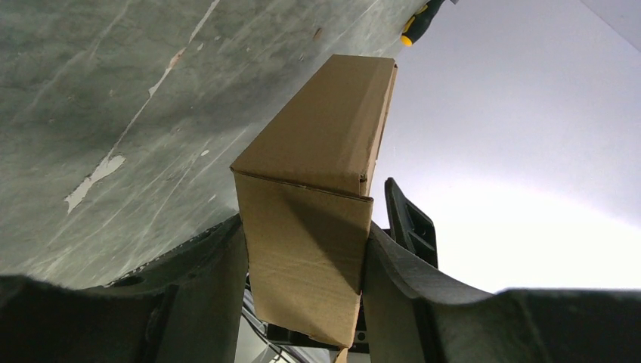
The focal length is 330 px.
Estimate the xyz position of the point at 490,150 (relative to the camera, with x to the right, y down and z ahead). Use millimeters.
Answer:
(380, -73, 719)

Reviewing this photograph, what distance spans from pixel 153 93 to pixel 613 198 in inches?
35.39

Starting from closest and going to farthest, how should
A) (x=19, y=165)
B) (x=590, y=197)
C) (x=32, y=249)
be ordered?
(x=19, y=165)
(x=32, y=249)
(x=590, y=197)

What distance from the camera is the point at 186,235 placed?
337 millimetres

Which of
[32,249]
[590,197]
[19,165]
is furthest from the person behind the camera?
[590,197]

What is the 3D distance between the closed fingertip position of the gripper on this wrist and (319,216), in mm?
31

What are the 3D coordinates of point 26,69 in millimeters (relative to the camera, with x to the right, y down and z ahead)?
(-74, -29, 81)

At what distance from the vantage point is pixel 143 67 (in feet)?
0.37

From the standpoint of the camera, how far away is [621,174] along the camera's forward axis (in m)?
0.68

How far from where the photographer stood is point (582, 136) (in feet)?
2.25

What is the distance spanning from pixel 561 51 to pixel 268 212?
2.664 feet

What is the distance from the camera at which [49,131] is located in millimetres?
101

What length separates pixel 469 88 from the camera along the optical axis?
0.71m

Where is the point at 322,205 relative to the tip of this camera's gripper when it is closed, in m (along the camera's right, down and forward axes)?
(0.007, -0.010, -0.033)

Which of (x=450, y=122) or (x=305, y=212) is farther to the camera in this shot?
(x=450, y=122)

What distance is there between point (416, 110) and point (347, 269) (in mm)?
666

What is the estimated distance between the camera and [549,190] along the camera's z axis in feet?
2.33

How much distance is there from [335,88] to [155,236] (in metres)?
0.19

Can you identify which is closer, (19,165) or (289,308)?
(19,165)

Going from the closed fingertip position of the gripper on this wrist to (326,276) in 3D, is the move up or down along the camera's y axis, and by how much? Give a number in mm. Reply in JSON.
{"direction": "down", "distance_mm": 21}

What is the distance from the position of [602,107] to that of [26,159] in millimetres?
904

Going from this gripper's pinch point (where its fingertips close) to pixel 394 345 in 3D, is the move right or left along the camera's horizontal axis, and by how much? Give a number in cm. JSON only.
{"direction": "right", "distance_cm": 2.5}

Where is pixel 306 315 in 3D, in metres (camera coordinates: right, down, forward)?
(-0.006, 0.062, 0.152)

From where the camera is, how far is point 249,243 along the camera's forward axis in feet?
0.45

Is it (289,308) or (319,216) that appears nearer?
(319,216)

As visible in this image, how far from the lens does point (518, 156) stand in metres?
0.71

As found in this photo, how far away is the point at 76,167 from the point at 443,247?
0.76 meters
